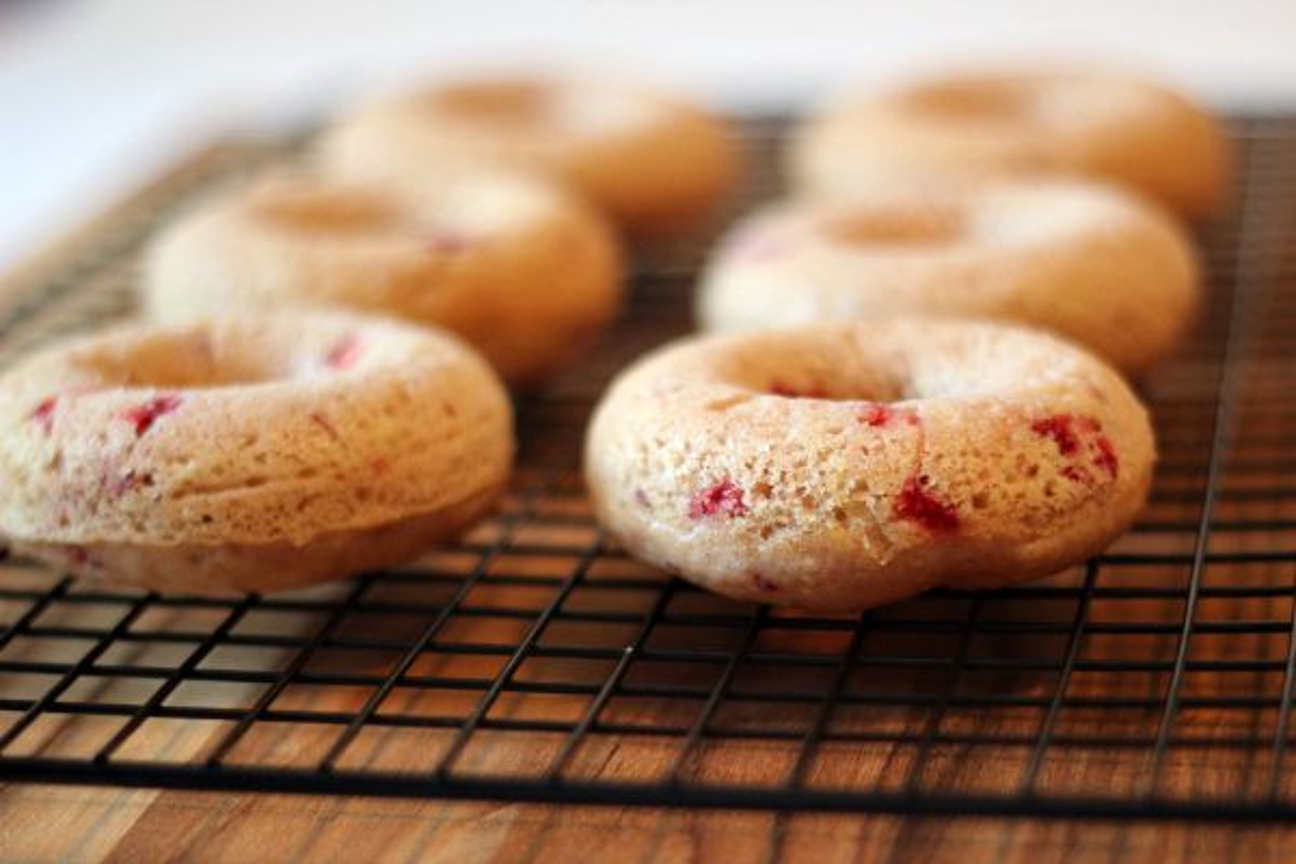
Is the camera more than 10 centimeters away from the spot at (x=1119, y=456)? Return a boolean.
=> True
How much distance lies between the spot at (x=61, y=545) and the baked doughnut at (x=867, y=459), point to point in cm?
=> Roughly 11.7 centimeters.
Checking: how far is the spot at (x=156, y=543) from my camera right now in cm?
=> Roughly 30.8 centimeters.
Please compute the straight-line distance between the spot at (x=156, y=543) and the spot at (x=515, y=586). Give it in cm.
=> Roughly 6.0 centimeters.
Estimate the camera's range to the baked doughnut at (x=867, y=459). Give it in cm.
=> Roughly 29.9 centimeters.
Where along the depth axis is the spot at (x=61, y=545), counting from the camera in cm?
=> Roughly 31.2 centimeters.
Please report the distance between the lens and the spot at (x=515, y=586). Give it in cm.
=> Roughly 34.3 centimeters.
